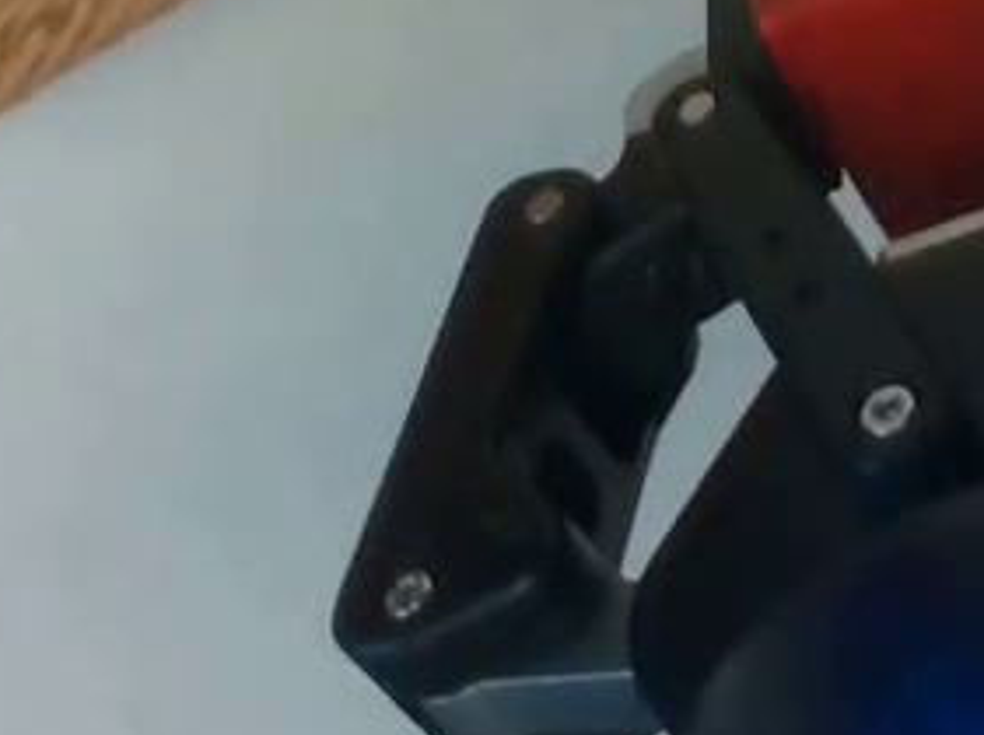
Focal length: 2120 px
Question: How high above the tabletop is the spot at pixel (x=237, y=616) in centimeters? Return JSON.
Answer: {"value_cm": 0.0}

